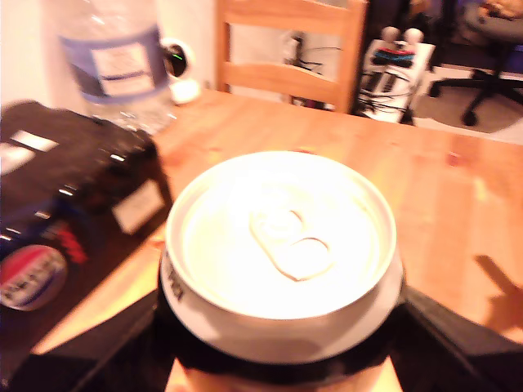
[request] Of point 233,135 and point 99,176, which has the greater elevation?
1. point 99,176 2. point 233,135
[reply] 1
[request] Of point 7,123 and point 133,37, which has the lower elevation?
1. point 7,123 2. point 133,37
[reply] 1
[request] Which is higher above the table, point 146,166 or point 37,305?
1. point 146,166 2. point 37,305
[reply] 1
